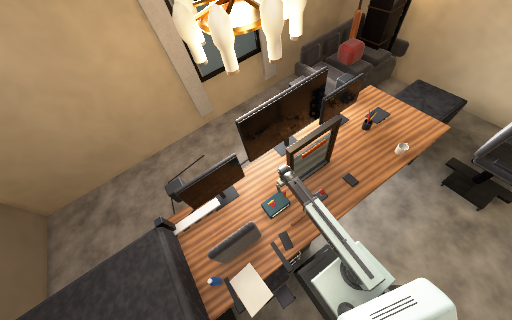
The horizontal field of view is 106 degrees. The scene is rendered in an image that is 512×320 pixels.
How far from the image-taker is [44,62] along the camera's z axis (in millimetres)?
2024

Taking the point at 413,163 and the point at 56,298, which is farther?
the point at 413,163

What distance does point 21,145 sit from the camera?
237.0cm

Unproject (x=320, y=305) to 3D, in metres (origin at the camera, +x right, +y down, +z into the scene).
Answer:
(0.593, 1.337, 1.801)

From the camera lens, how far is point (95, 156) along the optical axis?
2956 mm

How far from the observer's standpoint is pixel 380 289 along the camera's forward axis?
0.970 m

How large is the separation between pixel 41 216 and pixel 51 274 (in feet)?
3.252

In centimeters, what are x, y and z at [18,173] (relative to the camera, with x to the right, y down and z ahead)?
(-308.3, 17.5, 254.4)

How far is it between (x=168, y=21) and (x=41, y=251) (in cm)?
355.3

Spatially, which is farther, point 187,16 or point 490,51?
point 490,51

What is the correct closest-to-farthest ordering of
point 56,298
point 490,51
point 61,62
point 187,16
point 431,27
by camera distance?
point 187,16 < point 56,298 < point 61,62 < point 490,51 < point 431,27

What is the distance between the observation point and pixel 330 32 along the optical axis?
3.159 m

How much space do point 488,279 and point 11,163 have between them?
17.841ft

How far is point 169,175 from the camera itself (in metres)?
3.202

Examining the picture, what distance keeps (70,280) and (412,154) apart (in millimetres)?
4333

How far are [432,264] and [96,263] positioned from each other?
4.014m

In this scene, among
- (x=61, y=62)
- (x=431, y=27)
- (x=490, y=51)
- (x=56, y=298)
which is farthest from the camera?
(x=431, y=27)

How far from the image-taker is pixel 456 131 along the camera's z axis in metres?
2.802

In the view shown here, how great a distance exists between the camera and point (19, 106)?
2136 millimetres

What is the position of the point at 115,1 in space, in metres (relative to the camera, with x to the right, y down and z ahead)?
(-1.449, -1.634, 2.020)

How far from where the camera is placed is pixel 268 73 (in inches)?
142.92

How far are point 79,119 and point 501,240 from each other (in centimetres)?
505.8

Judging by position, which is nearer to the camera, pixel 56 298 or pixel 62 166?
pixel 56 298
